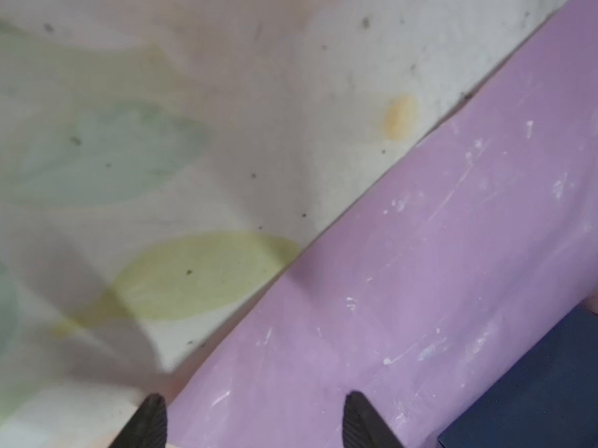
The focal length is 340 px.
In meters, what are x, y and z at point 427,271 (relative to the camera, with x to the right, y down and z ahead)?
(0.050, 0.018, 0.143)

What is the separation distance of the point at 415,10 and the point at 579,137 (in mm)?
111

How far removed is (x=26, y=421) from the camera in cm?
8.0

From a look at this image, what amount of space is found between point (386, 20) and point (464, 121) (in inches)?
1.85

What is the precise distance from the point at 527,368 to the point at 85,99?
0.280 meters

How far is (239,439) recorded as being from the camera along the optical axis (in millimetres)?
130

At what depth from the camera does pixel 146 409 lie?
0.082m

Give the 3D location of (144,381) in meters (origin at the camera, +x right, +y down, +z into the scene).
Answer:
(-0.045, 0.043, 0.095)

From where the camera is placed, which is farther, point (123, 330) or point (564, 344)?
point (564, 344)

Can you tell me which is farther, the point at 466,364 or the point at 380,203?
the point at 466,364

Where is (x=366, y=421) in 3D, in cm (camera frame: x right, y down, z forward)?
(1.5, 4.4, 8.4)

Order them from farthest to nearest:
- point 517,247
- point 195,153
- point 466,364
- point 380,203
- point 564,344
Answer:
point 564,344
point 466,364
point 517,247
point 380,203
point 195,153

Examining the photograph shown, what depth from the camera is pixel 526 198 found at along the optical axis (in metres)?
0.157

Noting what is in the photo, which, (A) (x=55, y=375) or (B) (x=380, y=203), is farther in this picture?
(B) (x=380, y=203)

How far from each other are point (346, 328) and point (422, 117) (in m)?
0.074

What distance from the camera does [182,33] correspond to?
6.3cm

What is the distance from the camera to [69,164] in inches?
2.45

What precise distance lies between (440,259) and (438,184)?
0.113ft

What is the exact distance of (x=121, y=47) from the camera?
0.194 ft

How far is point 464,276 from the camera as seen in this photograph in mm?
160

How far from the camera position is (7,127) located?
2.15 inches

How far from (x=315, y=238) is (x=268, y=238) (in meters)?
0.016

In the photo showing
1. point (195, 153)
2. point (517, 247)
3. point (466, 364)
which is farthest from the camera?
point (466, 364)
